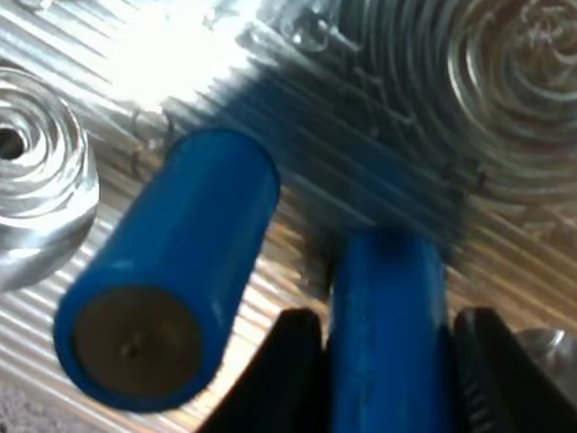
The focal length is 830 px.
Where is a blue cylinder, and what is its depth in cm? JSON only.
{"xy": [144, 319], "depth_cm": 8.7}
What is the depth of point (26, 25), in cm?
12.0
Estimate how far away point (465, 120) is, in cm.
12.4
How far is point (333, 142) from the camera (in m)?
0.125
